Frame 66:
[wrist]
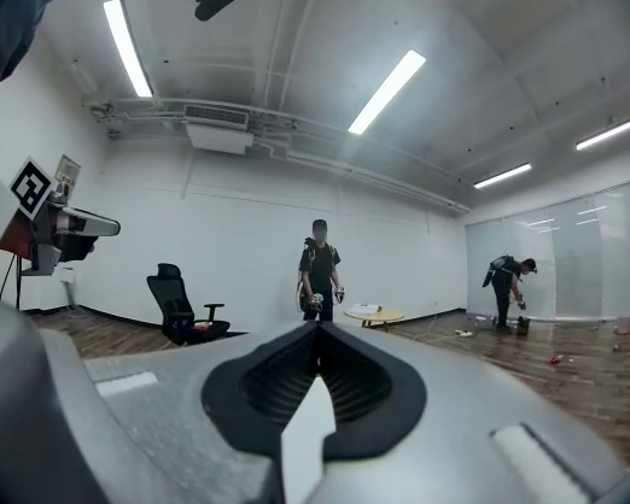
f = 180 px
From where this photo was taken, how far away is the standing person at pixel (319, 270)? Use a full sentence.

The range from the camera to the standing person at pixel (319, 270) is 191 centimetres.

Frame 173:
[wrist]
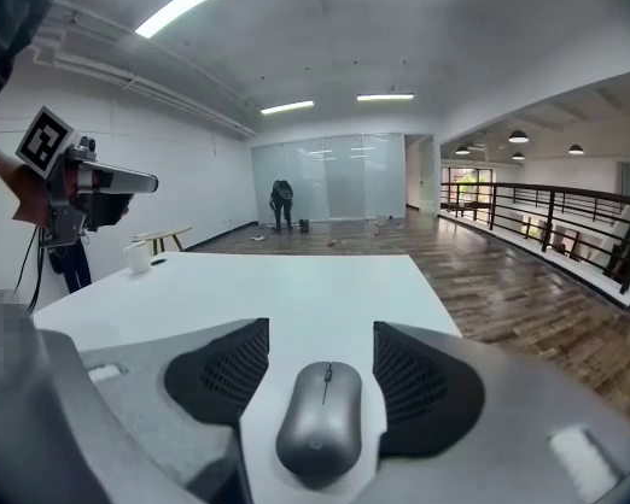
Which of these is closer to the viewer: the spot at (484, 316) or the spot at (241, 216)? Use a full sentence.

Of the spot at (241, 216) and the spot at (484, 316), the one nearer the lens is the spot at (484, 316).

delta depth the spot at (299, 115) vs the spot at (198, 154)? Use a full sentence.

The spot at (299, 115) sits deeper in the scene than the spot at (198, 154), by 90 centimetres.

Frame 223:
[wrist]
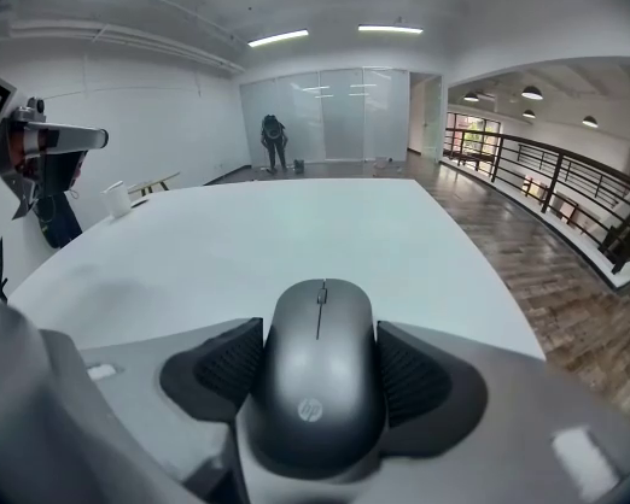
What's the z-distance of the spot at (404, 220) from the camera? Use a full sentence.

Measured from the camera, the spot at (404, 220) is 22 centimetres away.

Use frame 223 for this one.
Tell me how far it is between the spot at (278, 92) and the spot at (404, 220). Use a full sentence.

The distance from the spot at (278, 92) to the spot at (404, 220) is 464 centimetres.

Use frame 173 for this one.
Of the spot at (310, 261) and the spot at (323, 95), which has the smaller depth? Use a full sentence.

Depth-wise, of the spot at (310, 261) and the spot at (323, 95), the nearer is the spot at (310, 261).

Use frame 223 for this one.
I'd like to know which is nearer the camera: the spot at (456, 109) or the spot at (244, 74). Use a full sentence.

For the spot at (456, 109) versus the spot at (244, 74), closer to the camera is the spot at (244, 74).

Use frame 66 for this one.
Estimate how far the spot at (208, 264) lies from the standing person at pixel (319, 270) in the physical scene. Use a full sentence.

The distance from the standing person at pixel (319, 270) to the spot at (208, 264) is 151 centimetres.

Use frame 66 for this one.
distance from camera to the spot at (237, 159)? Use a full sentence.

The depth of the spot at (237, 159) is 244 centimetres.

